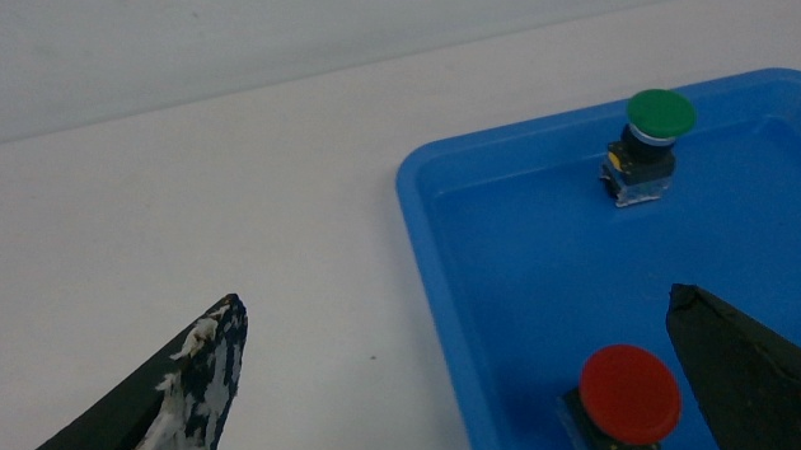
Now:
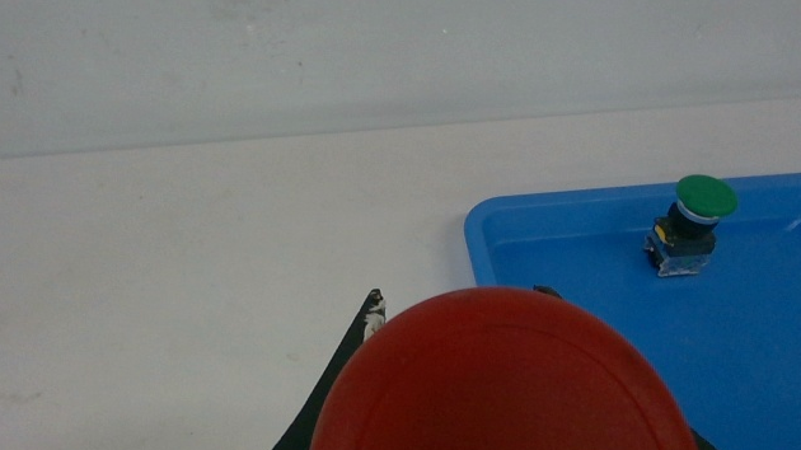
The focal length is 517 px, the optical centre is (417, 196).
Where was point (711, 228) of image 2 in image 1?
[669, 148]
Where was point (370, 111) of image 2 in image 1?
[289, 58]
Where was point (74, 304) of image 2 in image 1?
out of view
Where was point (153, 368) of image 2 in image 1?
[61, 392]
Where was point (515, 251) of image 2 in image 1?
[458, 199]
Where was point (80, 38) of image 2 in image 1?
out of view
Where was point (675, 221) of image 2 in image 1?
[630, 146]
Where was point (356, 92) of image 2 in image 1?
[268, 39]
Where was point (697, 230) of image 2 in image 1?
[654, 153]
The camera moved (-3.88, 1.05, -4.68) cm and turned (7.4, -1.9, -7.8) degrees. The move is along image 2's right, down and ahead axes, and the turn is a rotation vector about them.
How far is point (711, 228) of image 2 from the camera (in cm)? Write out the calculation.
Match in image 1: (669, 148)
Lens distortion: small
Corrected for the turn = (669, 148) rotated by (-7.4, 1.9, 7.8) degrees = (690, 251)
Disparity in y = 251 − 228 = 23 px
Pixels from centre = 251 − 196 = 55 px
Depth = (focal length × move down − pixels from centre × move ahead) / disparity = (517 × 1.05 − 55 × (-4.68)) / 23 = (542.85 − (-257.4)) / 23 = 800.25 / 23 = 34.8 cm
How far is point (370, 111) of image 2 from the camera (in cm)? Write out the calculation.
Match in image 1: (289, 58)
Lens distortion: small
Corrected for the turn = (289, 58) rotated by (-7.4, 1.9, 7.8) degrees = (325, 114)
Disparity in x = 325 − 370 = -45 px
Pixels from centre = 325 − 417 = -92 px
Depth = (focal length × move right − pixels from centre × move ahead) / disparity = (517 × (-3.88) − (-92) × (-4.68)) / (-45) = (-2005.96 − 430.56) / (-45) = -2436.52 / (-45) = 54.1 cm
